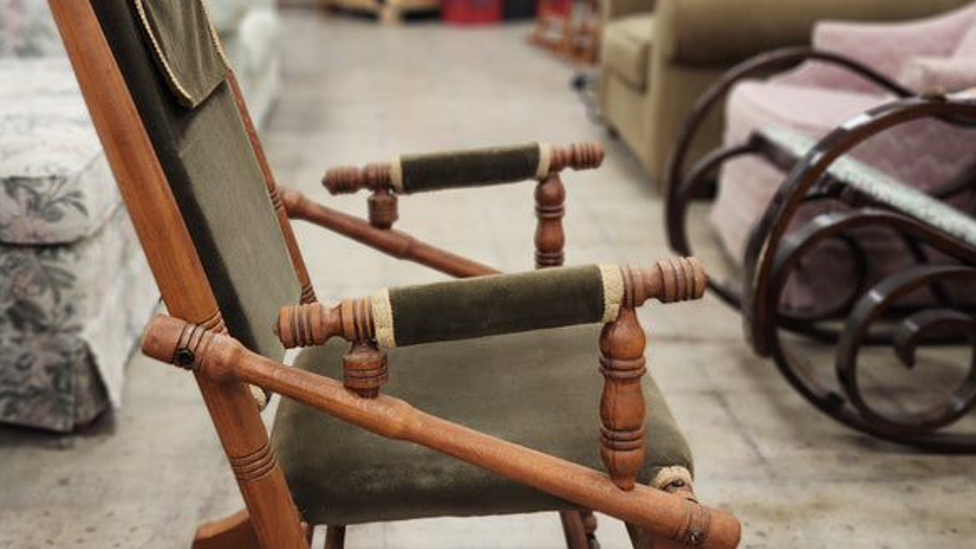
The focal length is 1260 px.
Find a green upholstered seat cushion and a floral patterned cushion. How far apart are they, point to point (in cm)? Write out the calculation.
Green upholstered seat cushion: at (478, 400), depth ≈ 122.9 cm
Floral patterned cushion: at (41, 153), depth ≈ 184.0 cm
Gap across the image ≈ 68.3 cm
Depth gap = 184.0 − 122.9 = 61.1 cm
Total distance = √(gap across the image² + depth gap²) = √(68.3² + 61.1²) = 91.6 cm
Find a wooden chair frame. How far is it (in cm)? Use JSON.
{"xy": [270, 522], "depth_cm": 111.6}
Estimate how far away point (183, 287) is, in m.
1.06
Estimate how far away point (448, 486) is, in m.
1.13
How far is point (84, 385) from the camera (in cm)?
187.4
